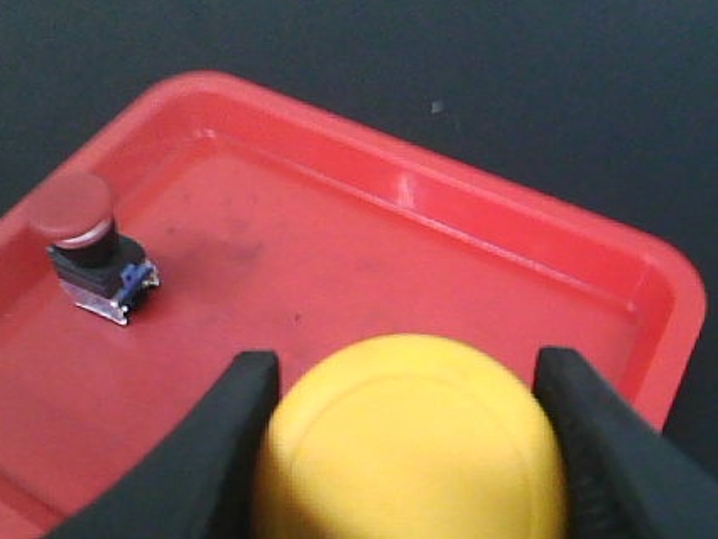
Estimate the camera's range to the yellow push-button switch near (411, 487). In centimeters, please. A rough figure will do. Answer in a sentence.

The distance from the camera to the yellow push-button switch near (411, 487) is 10 cm.

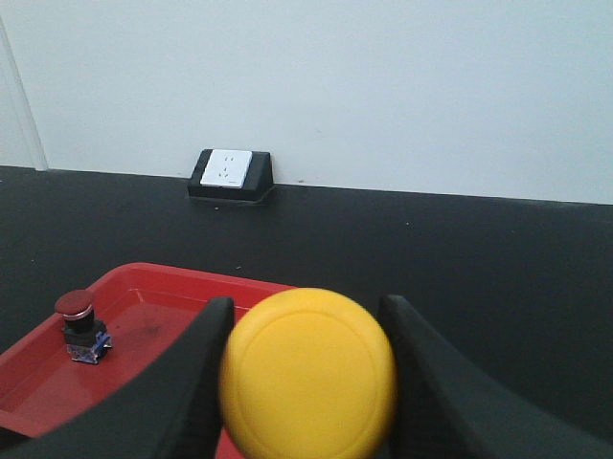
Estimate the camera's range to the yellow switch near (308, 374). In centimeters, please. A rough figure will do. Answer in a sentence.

The distance from the camera to the yellow switch near (308, 374) is 10 cm.

